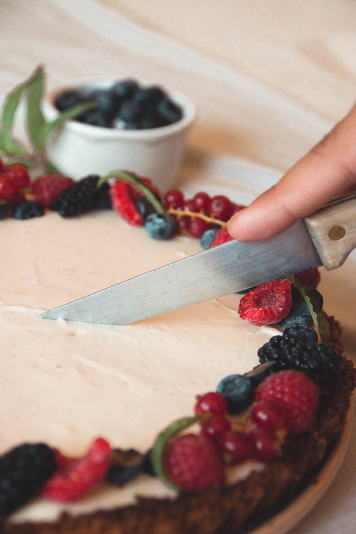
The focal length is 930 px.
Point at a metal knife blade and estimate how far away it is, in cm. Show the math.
Position in the image: (196, 280)
Edges: (38, 316), (313, 246)
Size in pixels = sqrt((313 - 38)^2 + (316 - 246)^2) = 284 px
Actual size: about 11.3 cm
Depth = focal length * actual size / size in pixels = 930 * 11.3 / 284 = 37.0 cm
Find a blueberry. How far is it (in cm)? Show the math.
Position in the image: (236, 392)
Edges: (230, 374), (243, 410)
Size in pixels = sqrt((243 - 230)^2 + (410 - 374)^2) = 38 px
Actual size: about 1.4 cm
Depth = focal length * actual size / size in pixels = 930 * 1.4 / 38 = 34.3 cm
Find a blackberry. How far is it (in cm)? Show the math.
Position in the image: (300, 353)
Edges: (258, 349), (340, 361)
Size in pixels = sqrt((340 - 258)^2 + (361 - 349)^2) = 83 px
Actual size: about 3.1 cm
Depth = focal length * actual size / size in pixels = 930 * 3.1 / 83 = 34.7 cm
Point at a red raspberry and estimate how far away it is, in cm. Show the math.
Position in the image: (78, 473)
Edges: (48, 498), (110, 447)
Size in pixels = sqrt((110 - 48)^2 + (498 - 447)^2) = 80 px
Actual size: about 2.6 cm
Depth = focal length * actual size / size in pixels = 930 * 2.6 / 80 = 30.2 cm
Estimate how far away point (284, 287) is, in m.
0.377
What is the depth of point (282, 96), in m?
0.641
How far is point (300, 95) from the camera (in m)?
0.649
